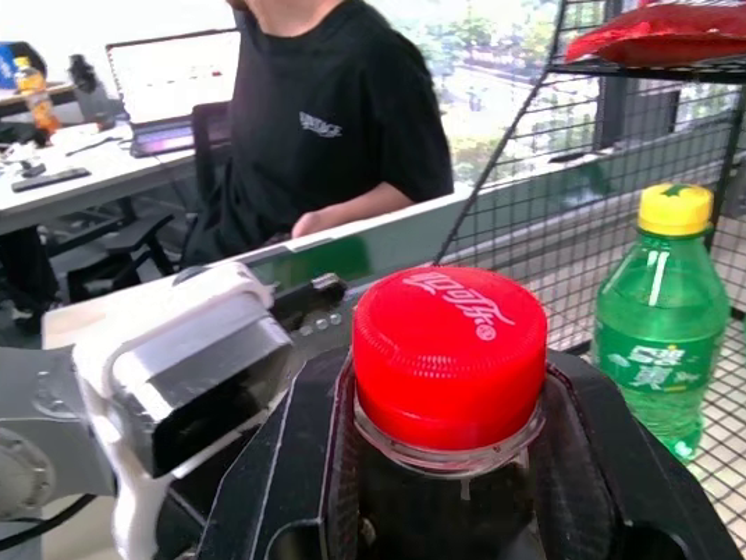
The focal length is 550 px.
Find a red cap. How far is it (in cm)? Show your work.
Position in the image: (447, 353)
Edge pixels: (355, 358), (546, 358)
Apparent span = 546 − 355 = 191 px
Physical span ≈ 2.7 cm
Depth = focal length × physical span ÷ apparent span = 550 × 2.7 ÷ 191 = 7.8 cm
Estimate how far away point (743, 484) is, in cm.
28.5
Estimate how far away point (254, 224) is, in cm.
95.7
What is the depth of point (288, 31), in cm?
81.3
